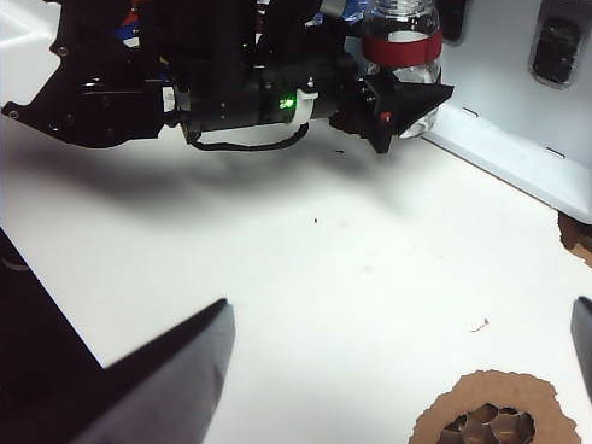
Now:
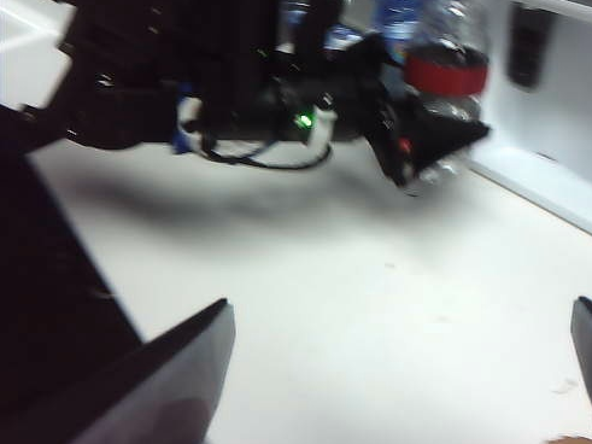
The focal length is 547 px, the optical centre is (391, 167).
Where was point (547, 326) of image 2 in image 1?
[468, 269]
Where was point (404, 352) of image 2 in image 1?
[331, 298]
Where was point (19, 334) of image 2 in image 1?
out of view
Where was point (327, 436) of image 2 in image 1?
[254, 380]
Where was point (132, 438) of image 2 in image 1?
on the gripper
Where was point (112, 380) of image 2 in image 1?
on the gripper
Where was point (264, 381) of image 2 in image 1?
hidden
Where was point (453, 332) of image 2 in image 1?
[380, 278]
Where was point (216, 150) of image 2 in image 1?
moved
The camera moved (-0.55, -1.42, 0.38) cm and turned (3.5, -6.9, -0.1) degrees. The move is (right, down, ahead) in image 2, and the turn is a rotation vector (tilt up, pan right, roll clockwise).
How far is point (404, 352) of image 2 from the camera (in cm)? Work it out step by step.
Same point in image 1: (331, 298)
Lens distortion: small
Corrected for the turn = (331, 298) rotated by (-3.5, 6.9, 0.1) degrees = (396, 333)
Disparity in y = 333 - 352 = -19 px
Pixels from centre = 333 - 167 = 166 px
Depth = (focal length * move down - pixels from centre * move ahead) / disparity = (547 * (-1.42) - 166 * 0.38) / (-19) = (-776.74 - 63.08) / (-19) = -839.82 / (-19) = 44.2 cm
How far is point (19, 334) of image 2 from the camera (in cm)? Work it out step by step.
Same point in image 1: out of view, so can't triangulate
Depth by eye ≈ 143.8 cm
